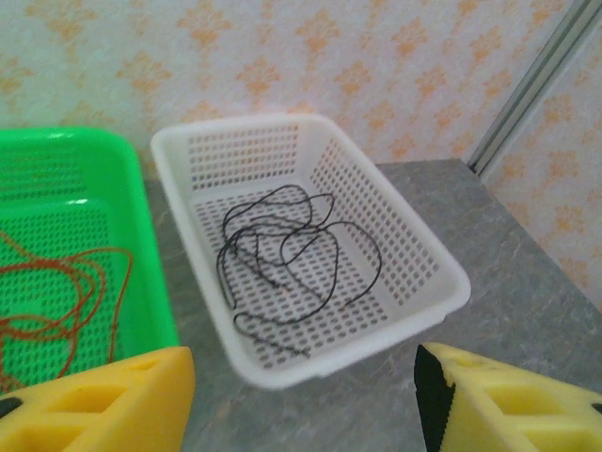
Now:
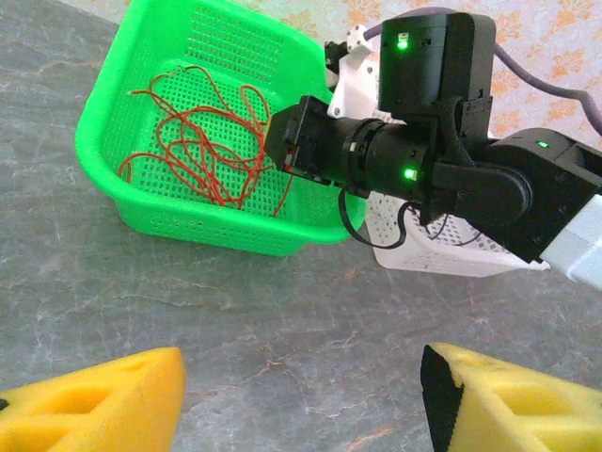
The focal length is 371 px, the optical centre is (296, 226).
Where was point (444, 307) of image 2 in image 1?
[357, 390]
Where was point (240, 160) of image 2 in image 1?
[52, 324]
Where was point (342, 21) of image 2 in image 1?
[130, 95]
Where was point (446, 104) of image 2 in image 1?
moved
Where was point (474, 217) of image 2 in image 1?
moved
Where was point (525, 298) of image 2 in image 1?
[458, 319]
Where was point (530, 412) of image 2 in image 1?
on the gripper
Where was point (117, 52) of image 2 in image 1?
out of view
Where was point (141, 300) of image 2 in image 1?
out of view
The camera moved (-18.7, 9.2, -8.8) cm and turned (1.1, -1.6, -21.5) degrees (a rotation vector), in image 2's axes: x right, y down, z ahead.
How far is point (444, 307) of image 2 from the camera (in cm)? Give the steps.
In image 1: (357, 390)
Lens distortion: small
Corrected for the turn = (357, 390) rotated by (-1.1, 1.6, 21.5) degrees = (301, 412)
Shift in x = 301 - 444 = -143 px
Pixels from centre = 301 - 296 = 5 px
Depth = (focal length · move right - pixels from centre · move ahead) / shift = (371 · (-18.7) - 5 · (-8.8)) / (-143) = (-6937.7 - (-44)) / (-143) = -6893.7 / (-143) = 48.2 cm
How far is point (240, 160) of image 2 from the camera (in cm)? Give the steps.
In image 1: (52, 324)
Lens distortion: small
Corrected for the turn = (52, 324) rotated by (-1.1, 1.6, 21.5) degrees = (46, 237)
Shift in x = 46 - 240 = -194 px
Pixels from centre = 46 - 296 = -250 px
Depth = (focal length · move right - pixels from centre · move ahead) / shift = (371 · (-18.7) - (-250) · (-8.8)) / (-194) = (-6937.7 - 2200) / (-194) = -9137.7 / (-194) = 47.1 cm
